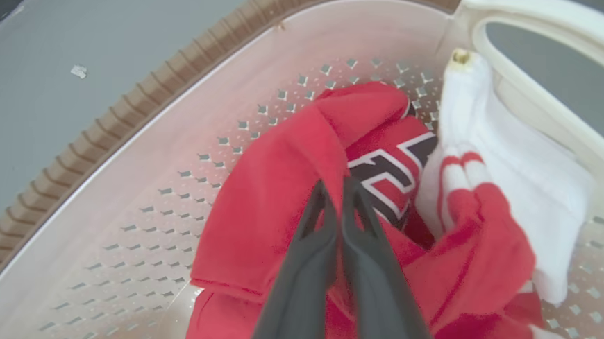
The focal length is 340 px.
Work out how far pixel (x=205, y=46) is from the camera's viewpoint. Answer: approx. 14.0 centimetres
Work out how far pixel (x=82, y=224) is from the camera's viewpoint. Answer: approx. 17.2 centimetres
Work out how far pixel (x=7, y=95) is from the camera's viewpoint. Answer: approx. 35.1 centimetres
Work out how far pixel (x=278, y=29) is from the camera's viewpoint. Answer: approx. 14.0 centimetres
